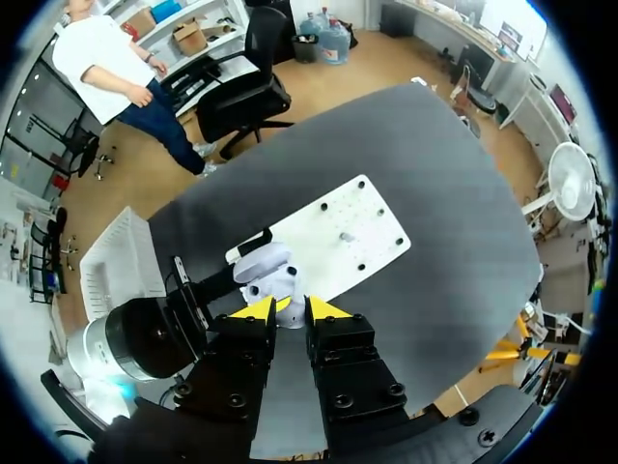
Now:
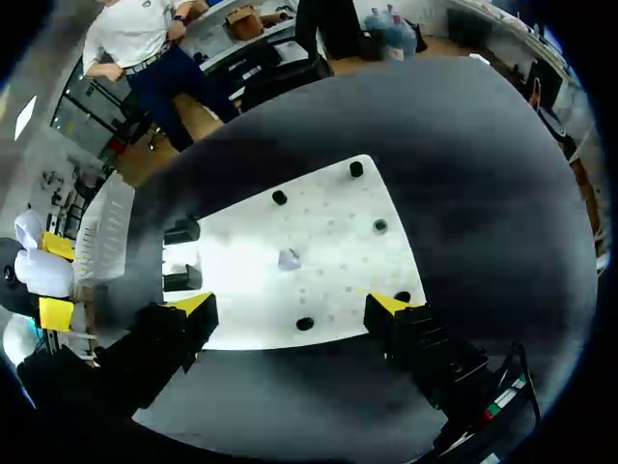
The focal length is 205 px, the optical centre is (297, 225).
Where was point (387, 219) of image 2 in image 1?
[384, 208]
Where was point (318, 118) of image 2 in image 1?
[325, 151]
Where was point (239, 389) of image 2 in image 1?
hidden
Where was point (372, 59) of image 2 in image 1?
[306, 61]
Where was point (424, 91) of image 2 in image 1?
[385, 124]
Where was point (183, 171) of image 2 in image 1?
[217, 197]
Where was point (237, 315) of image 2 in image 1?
[319, 281]
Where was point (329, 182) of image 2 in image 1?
[348, 193]
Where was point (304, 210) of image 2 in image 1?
[339, 211]
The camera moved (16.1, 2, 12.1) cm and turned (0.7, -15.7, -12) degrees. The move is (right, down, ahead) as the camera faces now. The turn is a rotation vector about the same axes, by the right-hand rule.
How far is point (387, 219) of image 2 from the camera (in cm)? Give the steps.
Same point in image 1: (384, 208)
Lens distortion: too large to triangulate
Estimated depth ≈ 16.5 cm
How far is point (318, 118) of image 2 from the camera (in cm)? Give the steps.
Same point in image 1: (325, 151)
Lens distortion: too large to triangulate
Estimated depth ≈ 23.9 cm
